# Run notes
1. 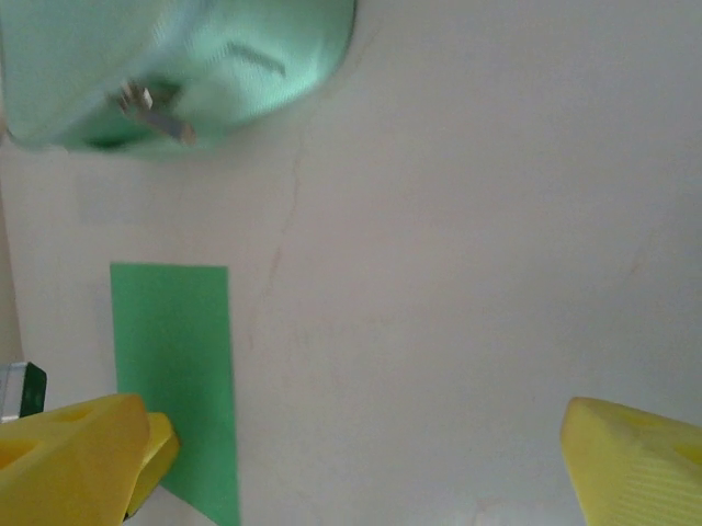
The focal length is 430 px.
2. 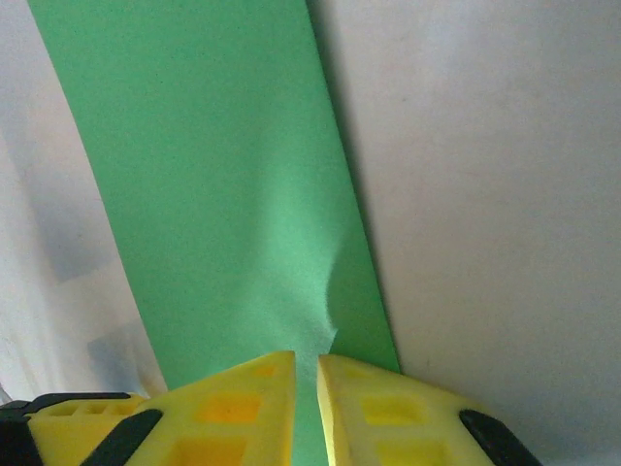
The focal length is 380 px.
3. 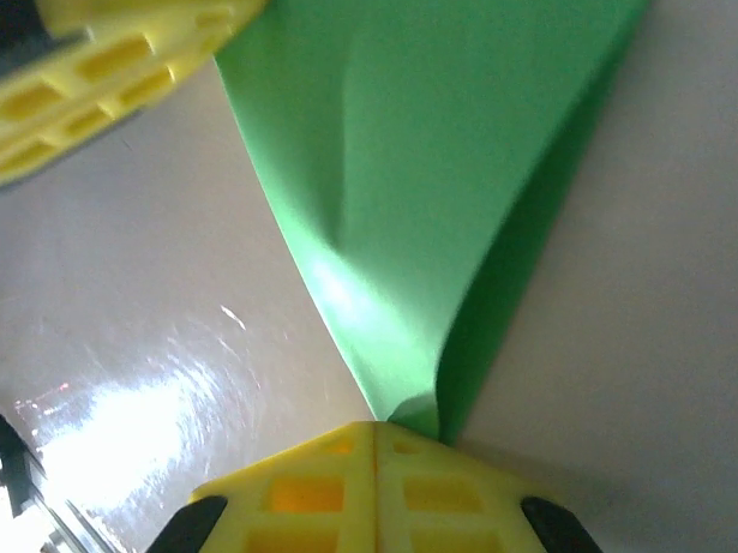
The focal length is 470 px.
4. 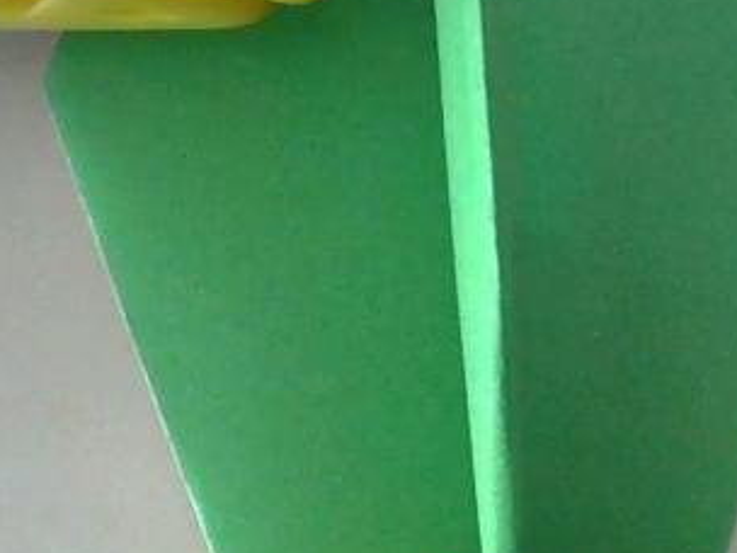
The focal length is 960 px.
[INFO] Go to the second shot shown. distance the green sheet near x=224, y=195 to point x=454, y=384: 6.3 centimeters
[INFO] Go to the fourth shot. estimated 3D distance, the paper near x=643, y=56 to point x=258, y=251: 5.1 centimeters
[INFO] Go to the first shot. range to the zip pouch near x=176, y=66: 18.8 centimeters
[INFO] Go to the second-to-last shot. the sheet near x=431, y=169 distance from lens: 7.1 centimeters
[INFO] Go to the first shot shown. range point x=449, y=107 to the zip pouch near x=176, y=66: 12.1 centimeters
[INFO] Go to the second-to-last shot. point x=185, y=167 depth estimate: 10.4 centimeters
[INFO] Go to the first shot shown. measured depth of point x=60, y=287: 51.5 centimeters
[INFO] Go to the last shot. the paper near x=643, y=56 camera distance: 11.0 centimeters
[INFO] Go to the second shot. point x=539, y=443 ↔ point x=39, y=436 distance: 17.6 centimeters
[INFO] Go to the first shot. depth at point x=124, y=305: 40.4 centimeters
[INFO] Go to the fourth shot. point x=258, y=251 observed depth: 11.4 centimeters
